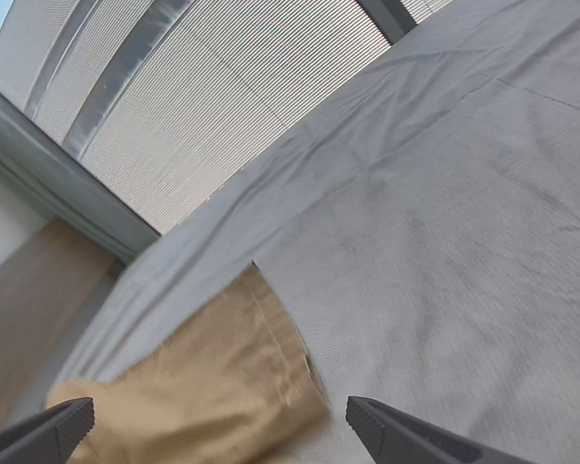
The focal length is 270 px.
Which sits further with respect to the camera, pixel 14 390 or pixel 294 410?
pixel 14 390

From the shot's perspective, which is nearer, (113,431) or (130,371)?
(113,431)

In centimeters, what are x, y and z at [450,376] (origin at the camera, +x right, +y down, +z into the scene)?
(8.9, 7.2, 12.7)

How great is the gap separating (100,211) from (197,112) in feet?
2.076

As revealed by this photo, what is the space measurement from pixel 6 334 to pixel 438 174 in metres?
1.236

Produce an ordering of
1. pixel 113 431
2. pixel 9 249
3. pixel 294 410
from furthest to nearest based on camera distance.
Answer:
1. pixel 9 249
2. pixel 113 431
3. pixel 294 410

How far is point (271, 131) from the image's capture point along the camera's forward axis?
1.091 metres

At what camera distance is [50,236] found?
95.4 centimetres

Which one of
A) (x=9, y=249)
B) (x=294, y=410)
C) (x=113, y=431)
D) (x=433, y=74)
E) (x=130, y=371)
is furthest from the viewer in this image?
(x=9, y=249)

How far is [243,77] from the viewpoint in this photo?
983 mm

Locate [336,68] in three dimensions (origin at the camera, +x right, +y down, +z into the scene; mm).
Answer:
(201, -625, 999)

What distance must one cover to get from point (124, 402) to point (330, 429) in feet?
0.750

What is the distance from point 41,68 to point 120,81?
0.460 meters

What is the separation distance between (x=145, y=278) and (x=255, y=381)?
71.2cm

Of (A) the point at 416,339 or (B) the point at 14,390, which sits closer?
(A) the point at 416,339

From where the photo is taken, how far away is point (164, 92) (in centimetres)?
97.3

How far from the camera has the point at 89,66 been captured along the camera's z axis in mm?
872

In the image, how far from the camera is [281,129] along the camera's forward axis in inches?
42.81

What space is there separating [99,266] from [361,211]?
1277 mm

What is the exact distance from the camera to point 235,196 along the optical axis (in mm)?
720

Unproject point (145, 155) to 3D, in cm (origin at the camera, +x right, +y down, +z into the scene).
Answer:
(-62.5, -35.9, 108.7)

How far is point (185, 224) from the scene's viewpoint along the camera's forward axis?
970 millimetres

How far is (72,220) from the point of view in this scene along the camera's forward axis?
1.043 meters
